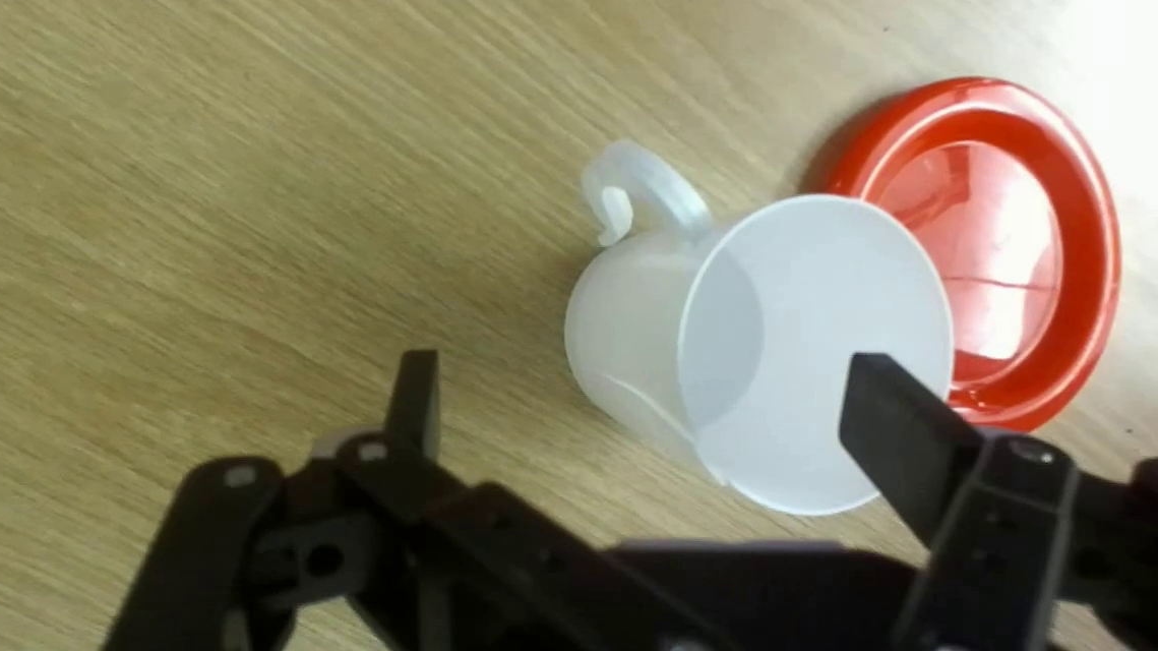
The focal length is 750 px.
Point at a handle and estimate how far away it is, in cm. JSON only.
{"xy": [626, 174], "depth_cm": 16.8}
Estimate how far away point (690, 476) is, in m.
0.249
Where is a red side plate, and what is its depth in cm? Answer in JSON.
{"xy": [970, 159], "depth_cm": 27.1}
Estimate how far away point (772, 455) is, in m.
0.180
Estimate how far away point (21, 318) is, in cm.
19.8
